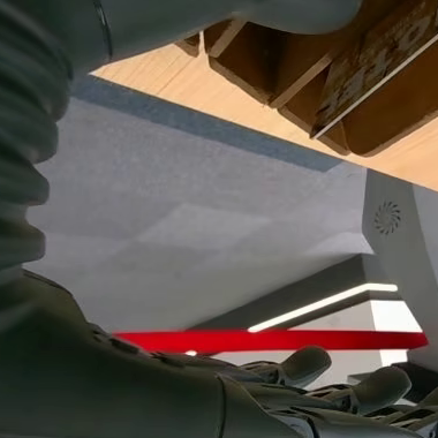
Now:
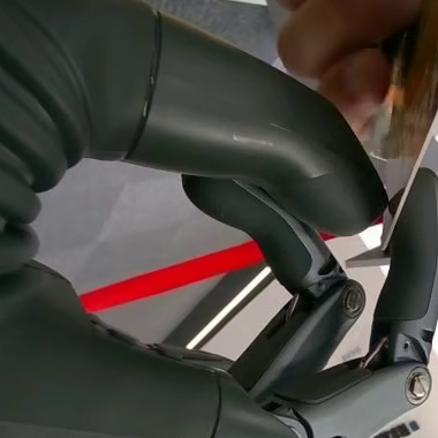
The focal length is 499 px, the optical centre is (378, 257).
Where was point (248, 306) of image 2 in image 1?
hidden
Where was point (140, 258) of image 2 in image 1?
[165, 266]
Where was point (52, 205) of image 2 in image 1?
[109, 198]
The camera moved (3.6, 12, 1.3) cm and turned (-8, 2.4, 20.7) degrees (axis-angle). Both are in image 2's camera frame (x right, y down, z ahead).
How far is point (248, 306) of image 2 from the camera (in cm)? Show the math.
Match in image 1: hidden, so can't triangulate
Estimated depth: about 448.9 cm
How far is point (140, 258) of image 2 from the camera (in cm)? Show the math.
Match in image 1: (165, 266)
Lens distortion: small
With the camera's turn undone = (165, 266) rotated by (8, -2.4, -20.7) degrees = (146, 277)
Shift in y = 277 - 258 = 19 px
Pixels from centre = 277 - 257 = 20 px
Depth = (focal length * move down - pixels from centre * move ahead) / shift = (499 * 12 - 20 * 1.3) / 19 = (5988 - 26) / 19 = 5962 / 19 = 313.8 cm
